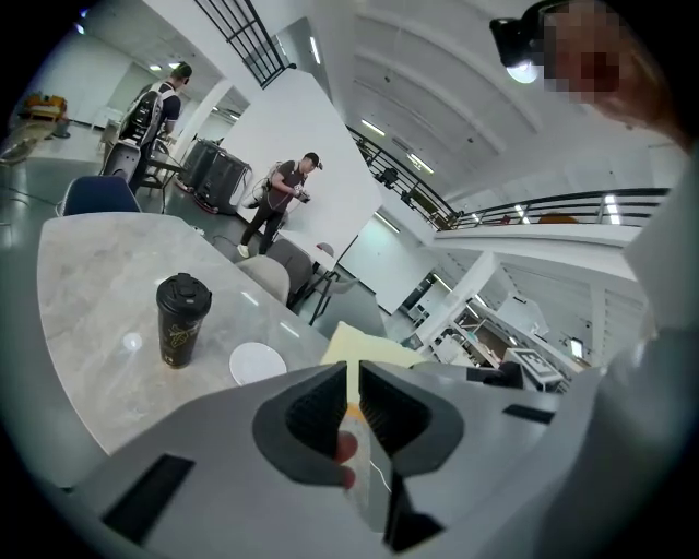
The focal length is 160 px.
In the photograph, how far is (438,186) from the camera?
4.89 metres

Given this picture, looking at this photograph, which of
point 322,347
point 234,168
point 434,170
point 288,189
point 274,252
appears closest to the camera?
point 322,347

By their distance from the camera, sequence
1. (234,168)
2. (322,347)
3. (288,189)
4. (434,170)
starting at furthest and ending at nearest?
(434,170) → (234,168) → (288,189) → (322,347)

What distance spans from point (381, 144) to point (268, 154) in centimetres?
436.9

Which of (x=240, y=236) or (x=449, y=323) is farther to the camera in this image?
(x=240, y=236)

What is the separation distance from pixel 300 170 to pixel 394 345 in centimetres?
220.2

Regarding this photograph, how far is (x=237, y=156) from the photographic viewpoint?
245.5 centimetres

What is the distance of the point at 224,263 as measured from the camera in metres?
0.59

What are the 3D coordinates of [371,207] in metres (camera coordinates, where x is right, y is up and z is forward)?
(0.391, 1.322, 2.869)

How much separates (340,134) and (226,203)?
2.46 meters

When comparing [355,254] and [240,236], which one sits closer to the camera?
[240,236]

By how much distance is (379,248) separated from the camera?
4.91 meters

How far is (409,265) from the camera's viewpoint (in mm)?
5047

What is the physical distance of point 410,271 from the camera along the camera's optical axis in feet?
16.70

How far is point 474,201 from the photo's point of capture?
3913 millimetres

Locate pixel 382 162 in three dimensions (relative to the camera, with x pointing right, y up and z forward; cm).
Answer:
(93.4, 341.8, 413.4)

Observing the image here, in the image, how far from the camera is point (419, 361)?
0.571 ft

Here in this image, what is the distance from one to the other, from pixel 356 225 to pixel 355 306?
1.73 metres

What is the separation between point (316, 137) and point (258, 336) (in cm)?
344.3

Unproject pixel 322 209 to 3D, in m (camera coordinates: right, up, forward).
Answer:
(-0.503, 1.279, 2.816)

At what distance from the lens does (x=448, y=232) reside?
3605 mm

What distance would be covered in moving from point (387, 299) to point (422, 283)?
4.168 ft

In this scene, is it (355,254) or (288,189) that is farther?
(355,254)
